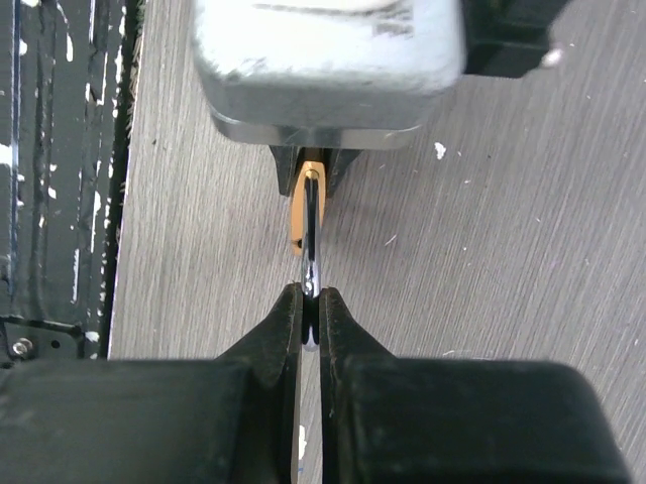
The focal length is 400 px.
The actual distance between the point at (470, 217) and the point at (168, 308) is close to 21.4 cm.
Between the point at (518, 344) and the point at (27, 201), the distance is 34.8 cm.
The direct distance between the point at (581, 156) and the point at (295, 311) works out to 23.5 cm.
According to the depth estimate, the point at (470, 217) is 26.0 cm from the camera.
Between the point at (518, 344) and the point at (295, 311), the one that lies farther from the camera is the point at (518, 344).
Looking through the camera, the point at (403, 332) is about 28.0 cm away.
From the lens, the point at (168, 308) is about 27.4 cm away.
